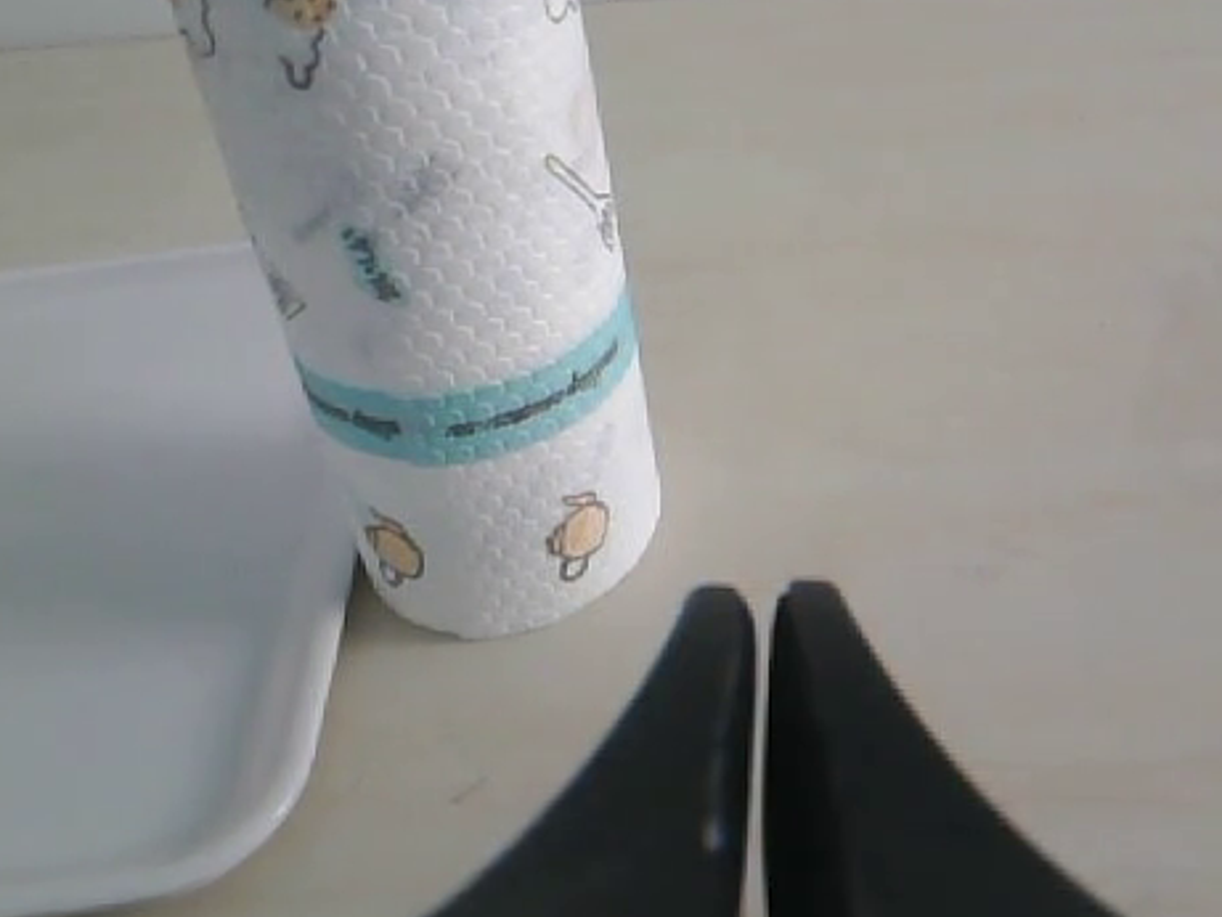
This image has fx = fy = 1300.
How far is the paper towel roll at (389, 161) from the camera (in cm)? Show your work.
Real size ≈ 7.9 cm
Endpoints: (239, 213), (595, 90)
Size in the image = √((595 − 239)² + (213 − 90)²) = 377 px
Distance from the camera = focal length × real size / size in the image = 1300 × 7.9 / 377 = 27.2 cm
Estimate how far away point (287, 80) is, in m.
0.25
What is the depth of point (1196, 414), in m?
0.38
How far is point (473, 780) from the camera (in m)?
0.31
